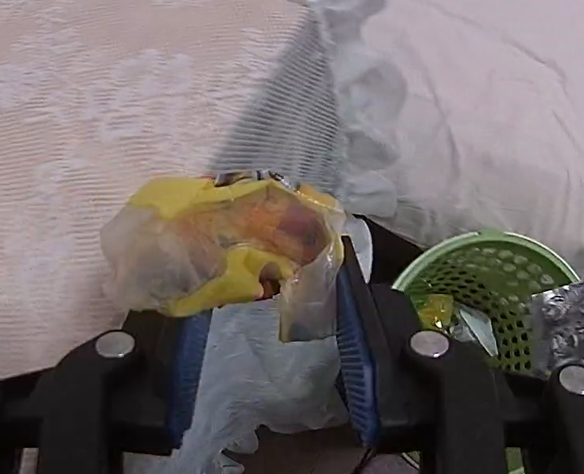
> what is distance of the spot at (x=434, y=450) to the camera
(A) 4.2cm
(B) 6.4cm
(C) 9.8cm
B
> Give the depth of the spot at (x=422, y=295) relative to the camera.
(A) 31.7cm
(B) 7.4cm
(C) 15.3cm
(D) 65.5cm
D
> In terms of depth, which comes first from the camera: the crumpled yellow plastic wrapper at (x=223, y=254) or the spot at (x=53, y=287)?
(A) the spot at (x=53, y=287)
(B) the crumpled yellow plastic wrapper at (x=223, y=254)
B
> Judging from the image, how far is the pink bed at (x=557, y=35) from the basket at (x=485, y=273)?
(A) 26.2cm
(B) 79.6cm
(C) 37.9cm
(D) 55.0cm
C
